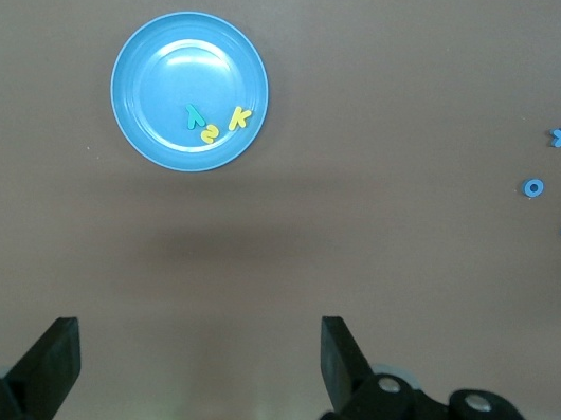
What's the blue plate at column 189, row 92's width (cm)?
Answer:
~19.6 centimeters
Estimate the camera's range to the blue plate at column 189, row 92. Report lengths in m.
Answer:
~0.533 meters
